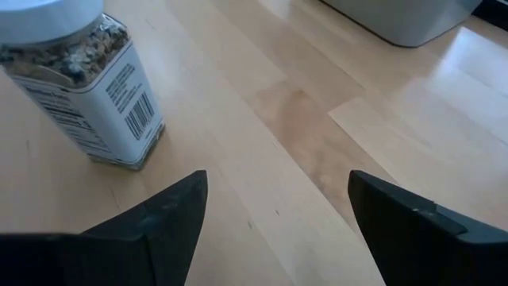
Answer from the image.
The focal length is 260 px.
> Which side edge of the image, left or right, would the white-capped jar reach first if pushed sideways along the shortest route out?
left
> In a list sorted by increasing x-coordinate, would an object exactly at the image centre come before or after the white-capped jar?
after
